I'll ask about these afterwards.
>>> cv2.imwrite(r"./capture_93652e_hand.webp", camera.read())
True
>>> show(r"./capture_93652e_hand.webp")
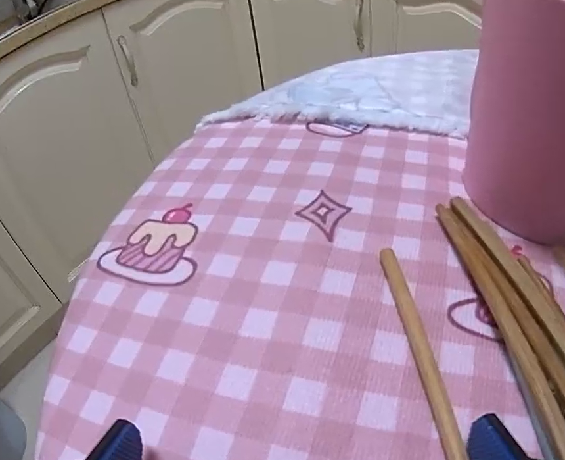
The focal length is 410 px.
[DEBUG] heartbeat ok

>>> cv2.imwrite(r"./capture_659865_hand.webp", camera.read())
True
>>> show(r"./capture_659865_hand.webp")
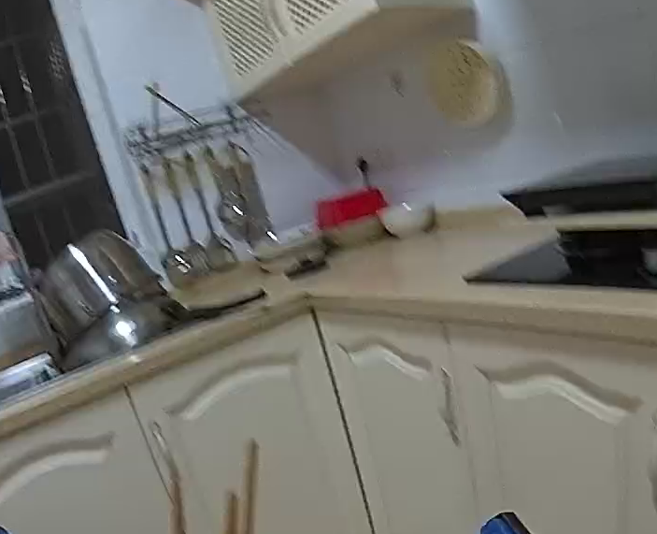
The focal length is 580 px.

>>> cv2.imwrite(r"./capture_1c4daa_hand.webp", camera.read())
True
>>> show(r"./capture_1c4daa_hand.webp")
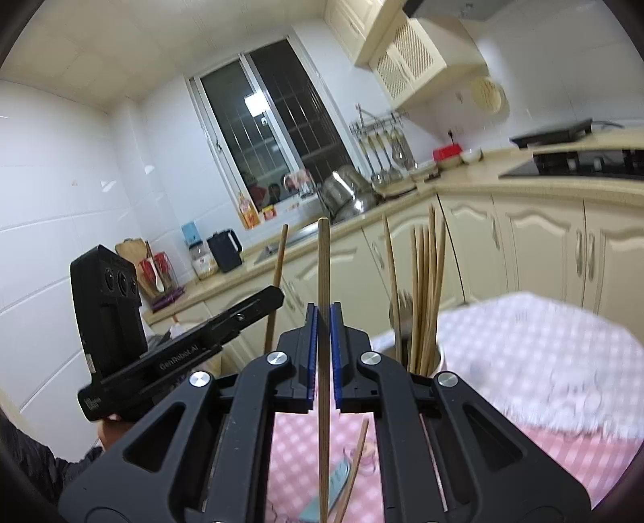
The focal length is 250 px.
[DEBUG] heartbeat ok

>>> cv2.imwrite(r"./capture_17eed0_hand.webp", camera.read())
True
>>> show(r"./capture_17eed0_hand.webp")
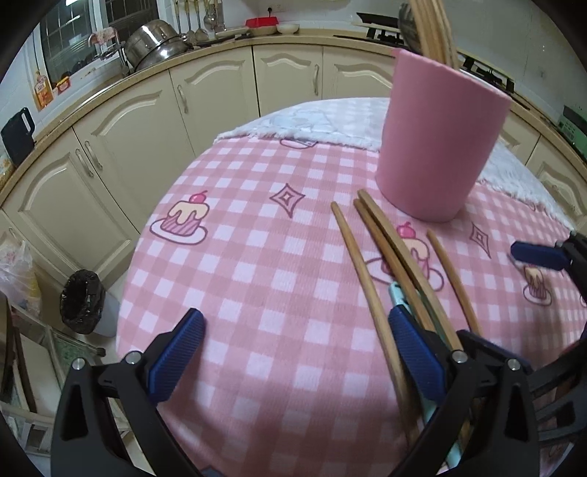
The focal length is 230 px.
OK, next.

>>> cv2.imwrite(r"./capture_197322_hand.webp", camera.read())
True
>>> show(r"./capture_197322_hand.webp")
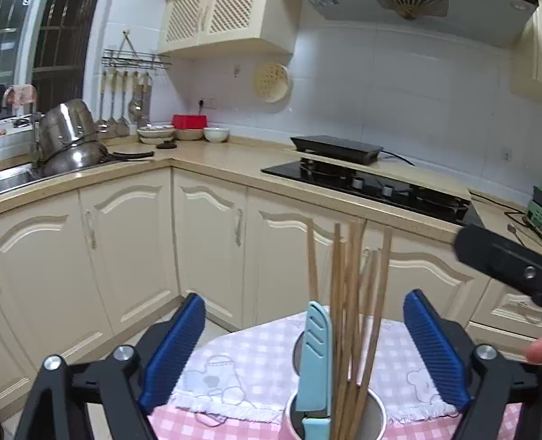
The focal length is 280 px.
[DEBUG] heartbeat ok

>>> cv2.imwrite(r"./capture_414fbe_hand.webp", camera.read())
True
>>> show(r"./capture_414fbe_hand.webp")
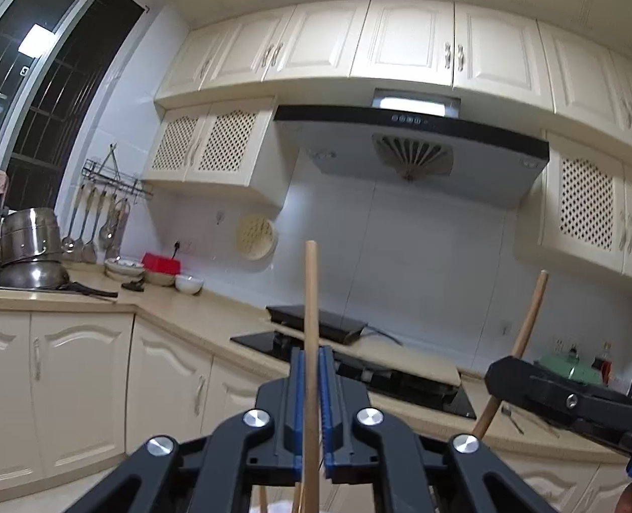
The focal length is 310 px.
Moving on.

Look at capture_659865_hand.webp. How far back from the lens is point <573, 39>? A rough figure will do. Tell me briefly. Approximately 1115 millimetres.
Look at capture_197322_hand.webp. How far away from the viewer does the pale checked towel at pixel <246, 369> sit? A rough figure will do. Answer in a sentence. The pale checked towel at pixel <246, 369> sits about 325 millimetres away.
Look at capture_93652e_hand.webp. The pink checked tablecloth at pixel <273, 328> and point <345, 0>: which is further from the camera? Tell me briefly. Point <345, 0>.
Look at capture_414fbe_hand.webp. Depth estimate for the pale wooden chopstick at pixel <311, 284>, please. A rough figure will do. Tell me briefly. Close to 147 millimetres.
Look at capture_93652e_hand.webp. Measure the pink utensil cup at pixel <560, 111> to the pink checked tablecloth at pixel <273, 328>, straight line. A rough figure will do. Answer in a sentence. They're about 136 millimetres apart.
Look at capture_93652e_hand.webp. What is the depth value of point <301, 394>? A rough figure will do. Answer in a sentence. I'd estimate 123 millimetres.
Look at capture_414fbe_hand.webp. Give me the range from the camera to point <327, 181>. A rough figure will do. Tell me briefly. Maybe 1440 millimetres.
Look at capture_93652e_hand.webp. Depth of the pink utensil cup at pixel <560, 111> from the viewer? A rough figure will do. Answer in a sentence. The pink utensil cup at pixel <560, 111> sits about 120 millimetres away.
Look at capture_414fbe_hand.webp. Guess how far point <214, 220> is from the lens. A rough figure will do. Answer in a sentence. The camera is 1632 millimetres from point <214, 220>.
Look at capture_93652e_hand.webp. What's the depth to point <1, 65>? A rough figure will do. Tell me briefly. Depth: 664 millimetres.
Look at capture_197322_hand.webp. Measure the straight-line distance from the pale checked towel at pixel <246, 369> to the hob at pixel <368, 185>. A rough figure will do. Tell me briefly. Roughly 701 millimetres in a straight line.
